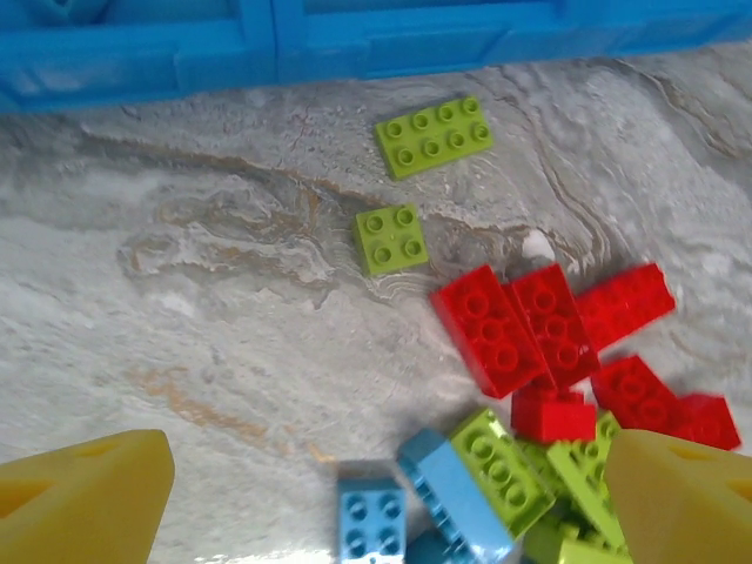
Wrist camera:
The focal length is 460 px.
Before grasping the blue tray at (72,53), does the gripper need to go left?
yes

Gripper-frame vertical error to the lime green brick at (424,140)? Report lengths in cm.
up by 3.3 centimeters

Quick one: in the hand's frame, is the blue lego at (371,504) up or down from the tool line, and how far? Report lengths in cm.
down by 11.7 centimeters

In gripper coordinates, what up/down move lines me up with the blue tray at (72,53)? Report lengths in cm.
up by 7.6 centimeters

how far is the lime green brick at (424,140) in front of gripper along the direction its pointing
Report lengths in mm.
196 millimeters

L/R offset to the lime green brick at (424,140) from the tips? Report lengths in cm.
right by 2.0 centimeters

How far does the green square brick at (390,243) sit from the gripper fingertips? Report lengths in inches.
5.9 inches

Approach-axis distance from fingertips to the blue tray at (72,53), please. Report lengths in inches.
5.0 inches

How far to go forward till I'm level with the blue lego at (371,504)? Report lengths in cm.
8.2 centimeters

